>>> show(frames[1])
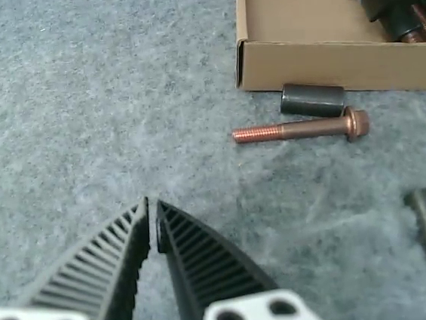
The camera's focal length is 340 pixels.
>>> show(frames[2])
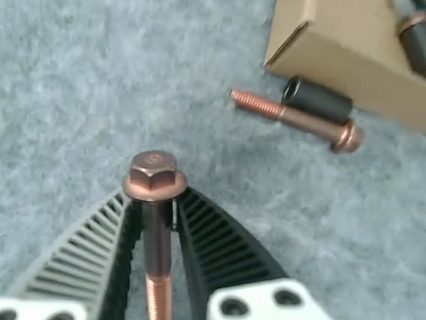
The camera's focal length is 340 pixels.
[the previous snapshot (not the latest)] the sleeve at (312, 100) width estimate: 1.8 cm
